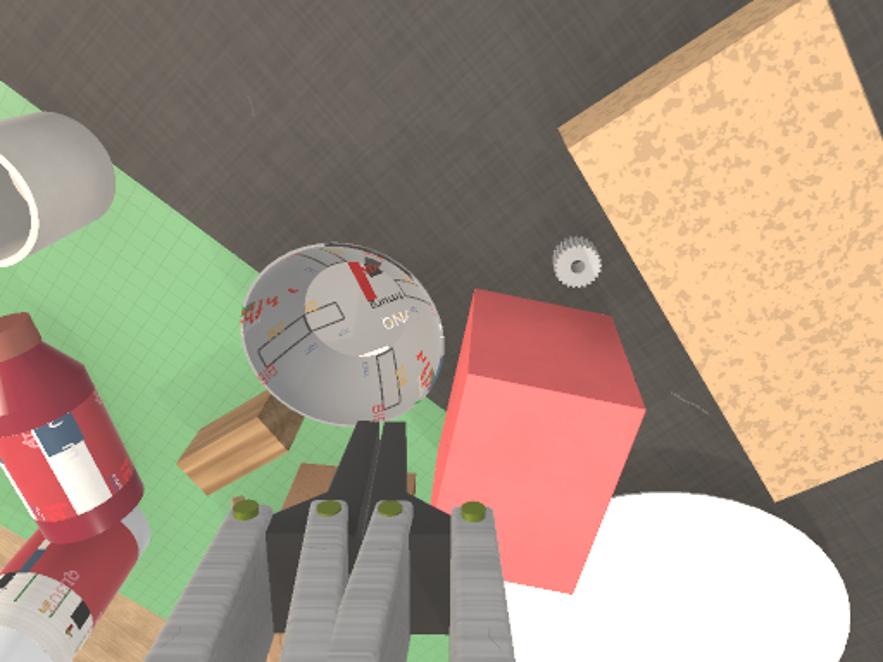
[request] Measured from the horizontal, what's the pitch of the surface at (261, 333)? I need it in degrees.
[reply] 63 deg
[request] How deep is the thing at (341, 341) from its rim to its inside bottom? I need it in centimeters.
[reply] 3 centimeters
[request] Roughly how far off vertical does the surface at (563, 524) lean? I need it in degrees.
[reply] 90 deg
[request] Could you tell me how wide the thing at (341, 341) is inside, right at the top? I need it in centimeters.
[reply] 9 centimeters
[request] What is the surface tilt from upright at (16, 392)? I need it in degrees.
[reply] 48 deg
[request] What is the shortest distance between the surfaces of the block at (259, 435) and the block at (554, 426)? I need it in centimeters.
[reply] 7 centimeters
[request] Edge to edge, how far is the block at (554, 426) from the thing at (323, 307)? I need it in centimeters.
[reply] 1 centimeter
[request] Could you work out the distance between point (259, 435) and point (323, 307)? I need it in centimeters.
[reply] 7 centimeters
